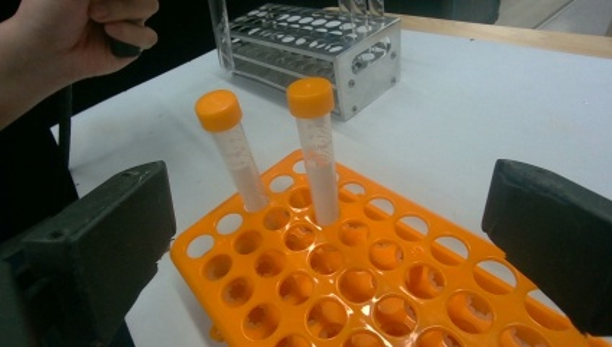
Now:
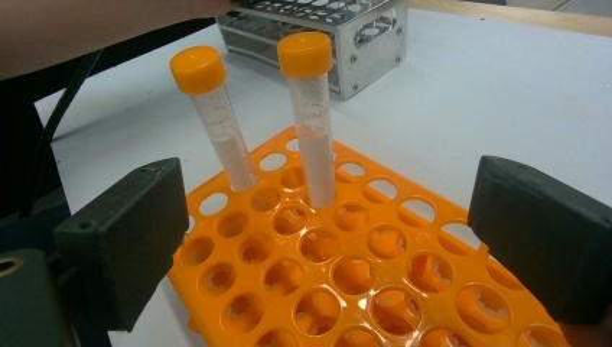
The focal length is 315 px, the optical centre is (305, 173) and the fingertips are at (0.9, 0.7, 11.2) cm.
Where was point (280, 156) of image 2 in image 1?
[288, 178]
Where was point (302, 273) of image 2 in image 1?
[312, 285]
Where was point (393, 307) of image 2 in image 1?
[394, 313]
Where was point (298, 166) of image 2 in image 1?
[304, 188]
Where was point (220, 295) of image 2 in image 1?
[239, 306]
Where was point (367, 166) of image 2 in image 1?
[367, 186]
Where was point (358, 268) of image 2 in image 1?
[362, 279]
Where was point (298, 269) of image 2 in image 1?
[308, 281]
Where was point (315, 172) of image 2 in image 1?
[321, 194]
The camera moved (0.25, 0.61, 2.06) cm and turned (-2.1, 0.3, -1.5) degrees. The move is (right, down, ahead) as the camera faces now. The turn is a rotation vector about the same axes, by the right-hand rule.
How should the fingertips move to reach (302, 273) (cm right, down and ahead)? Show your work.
Same point in image 1: (312, 285)
Lens distortion: small
Without the rotation = (312, 285) rotated by (2.1, -0.3, 1.5) degrees = (308, 272)
Parallax in x = 308 - 302 = 6 px, too small to triangulate
Estimated depth ≈ 14.2 cm
Right of the camera = (x - centre x) × depth / focal length = (302 - 305) × 14.2 / 315 = -0.1 cm
Down from the camera = (y - centre y) × depth / focal length = (273 - 173) × 14.2 / 315 = 4.5 cm
Offset = (right, down, depth) - fingertips = (-0.1, 4.5, 14.2) - (0.9, 0.7, 11.2) = (-1.0, 3.8, 3.0) cm
Would the fingertips close on that exact spot? no
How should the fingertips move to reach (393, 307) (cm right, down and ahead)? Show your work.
Same point in image 1: (394, 313)
Lens distortion: small
Without the rotation = (394, 313) rotated by (2.1, -0.3, 1.5) degrees = (387, 301)
Parallax in x = 387 - 393 = -6 px, too small to triangulate
Estimated depth ≈ 13.0 cm
Right of the camera = (x - centre x) × depth / focal length = (393 - 305) × 13.0 / 315 = 3.6 cm
Down from the camera = (y - centre y) × depth / focal length = (307 - 173) × 13.0 / 315 = 5.5 cm
Offset = (right, down, depth) - fingertips = (3.6, 5.5, 13.0) - (0.9, 0.7, 11.2) = (2.7, 4.8, 1.8) cm
Would the fingertips close on that exact spot? no
